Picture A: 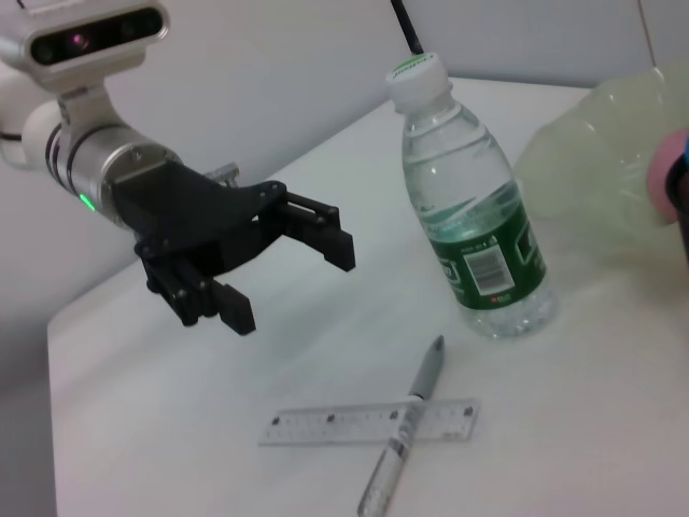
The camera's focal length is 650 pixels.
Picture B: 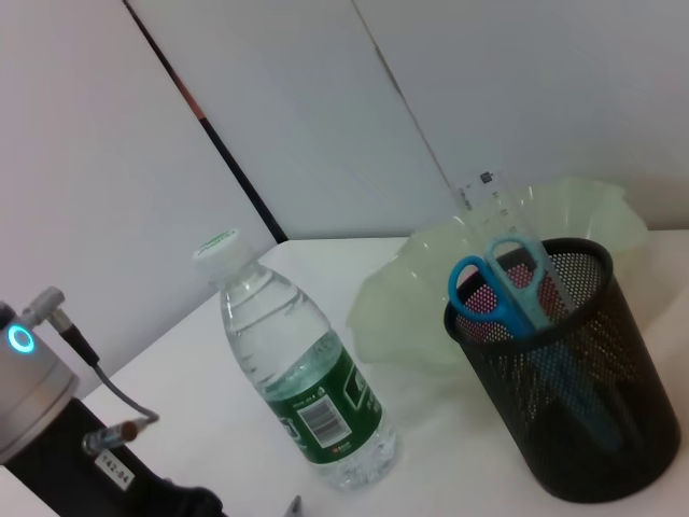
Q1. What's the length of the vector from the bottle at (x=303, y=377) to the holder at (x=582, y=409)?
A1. Looks like 155 millimetres.

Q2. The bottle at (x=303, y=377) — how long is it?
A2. around 181 millimetres

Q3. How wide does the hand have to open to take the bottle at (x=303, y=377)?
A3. That'd be about 59 millimetres.

